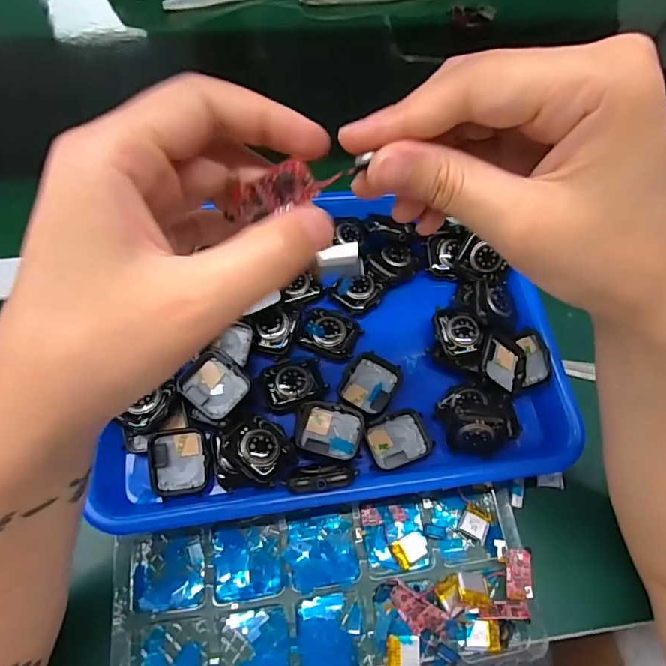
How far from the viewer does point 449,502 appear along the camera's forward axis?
319 millimetres

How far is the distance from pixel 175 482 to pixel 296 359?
118mm

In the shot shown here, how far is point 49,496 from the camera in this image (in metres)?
0.165

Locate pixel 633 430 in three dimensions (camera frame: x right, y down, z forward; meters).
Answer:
(0.141, 0.046, 0.214)

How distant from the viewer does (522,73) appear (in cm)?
13.9

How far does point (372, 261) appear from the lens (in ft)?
1.240

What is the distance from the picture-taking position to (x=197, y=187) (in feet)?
0.551

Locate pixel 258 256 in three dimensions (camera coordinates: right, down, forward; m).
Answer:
(-0.021, -0.021, 0.137)

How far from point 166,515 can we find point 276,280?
0.701 feet

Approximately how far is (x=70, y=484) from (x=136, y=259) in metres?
0.096

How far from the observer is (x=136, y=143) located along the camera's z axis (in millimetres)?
135

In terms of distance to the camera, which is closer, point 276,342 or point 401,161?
point 401,161

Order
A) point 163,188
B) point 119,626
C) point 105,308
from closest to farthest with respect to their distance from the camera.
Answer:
point 105,308
point 163,188
point 119,626

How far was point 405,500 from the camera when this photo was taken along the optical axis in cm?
31.9

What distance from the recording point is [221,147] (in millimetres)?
167

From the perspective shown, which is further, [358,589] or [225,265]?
[358,589]

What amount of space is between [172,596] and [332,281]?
9.82 inches

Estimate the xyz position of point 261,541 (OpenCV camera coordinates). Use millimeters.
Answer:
(-48, 140, 304)

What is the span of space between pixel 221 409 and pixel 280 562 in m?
0.108

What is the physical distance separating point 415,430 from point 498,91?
0.229 m

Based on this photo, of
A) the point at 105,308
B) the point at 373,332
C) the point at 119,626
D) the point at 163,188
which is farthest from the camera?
the point at 373,332

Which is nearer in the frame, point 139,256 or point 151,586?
point 139,256

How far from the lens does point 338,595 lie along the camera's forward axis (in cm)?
29.0
